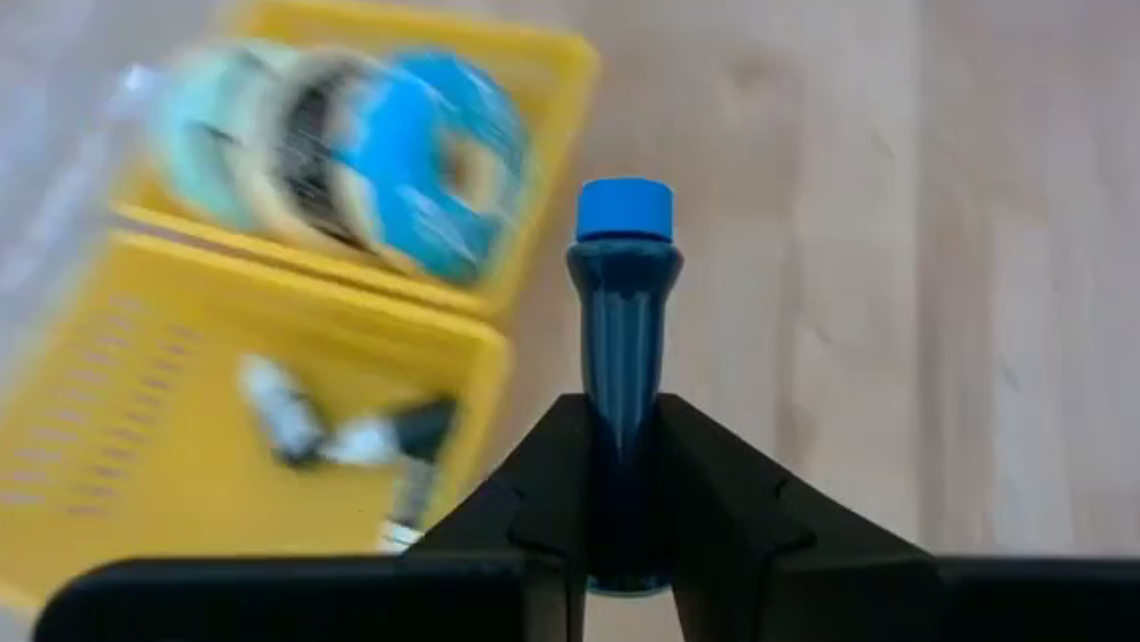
> Turn this photo 90° to the right: does the light-blue donut seen at (435, 107) end up above or below the round blue cap seen at (623, 202)?
Above.
> If a fog effect that thickens with distance were added to this image, which of the light-blue donut seen at (435, 107) or the small dark bottle seen at (623, 255) would stay more clearly visible?
The small dark bottle.
> An arrow drawn on the photo from the light-blue donut seen at (435, 107) to the small dark bottle seen at (623, 255) points which way horizontally, left or right?
Right.
> To make the light-blue donut seen at (435, 107) as far from the camera as the round blue cap seen at (623, 202), which way would the light-blue donut seen at (435, 107) need to move, toward the camera or away from the camera?
Toward the camera.
